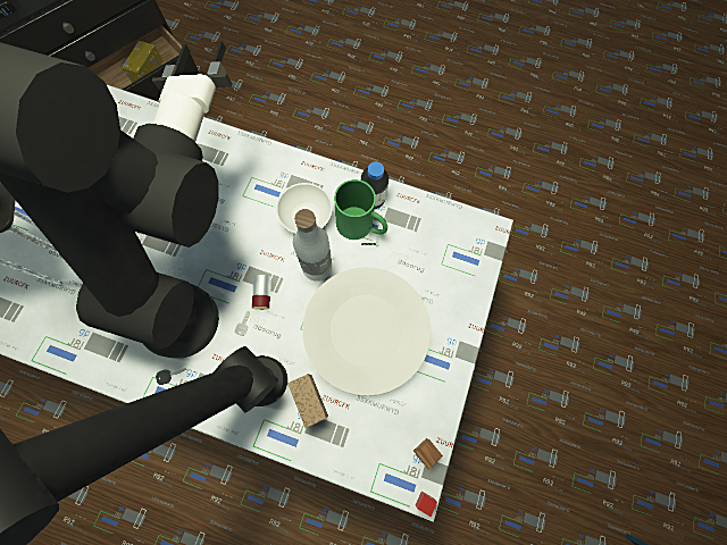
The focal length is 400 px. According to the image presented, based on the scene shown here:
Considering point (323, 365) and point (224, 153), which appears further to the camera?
point (224, 153)

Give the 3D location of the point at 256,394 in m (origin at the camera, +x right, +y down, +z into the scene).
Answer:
(-0.150, 0.171, 0.556)

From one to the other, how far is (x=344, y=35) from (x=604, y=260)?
1.51 metres

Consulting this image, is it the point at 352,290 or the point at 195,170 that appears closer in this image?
the point at 195,170

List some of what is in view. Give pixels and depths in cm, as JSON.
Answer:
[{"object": "block", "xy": [426, 503], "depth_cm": 65.4}, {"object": "bottle", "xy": [376, 182], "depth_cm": 74.1}, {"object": "battery", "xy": [261, 292], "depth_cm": 73.7}]

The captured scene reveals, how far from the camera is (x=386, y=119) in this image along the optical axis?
68.13 inches

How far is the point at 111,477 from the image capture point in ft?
4.26

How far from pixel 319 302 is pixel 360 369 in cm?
14.6

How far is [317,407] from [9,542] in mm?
437

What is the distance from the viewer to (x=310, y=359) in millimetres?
714

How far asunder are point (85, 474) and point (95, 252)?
0.24m

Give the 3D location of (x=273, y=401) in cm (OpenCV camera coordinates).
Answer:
(-15.5, 22.2, 68.4)

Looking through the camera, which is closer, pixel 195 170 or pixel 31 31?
pixel 195 170

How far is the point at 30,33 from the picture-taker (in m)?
1.18

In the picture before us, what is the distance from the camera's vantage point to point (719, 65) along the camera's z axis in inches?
74.20

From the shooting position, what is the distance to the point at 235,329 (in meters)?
0.74

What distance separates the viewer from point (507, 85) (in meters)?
1.81

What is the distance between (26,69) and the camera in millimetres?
287
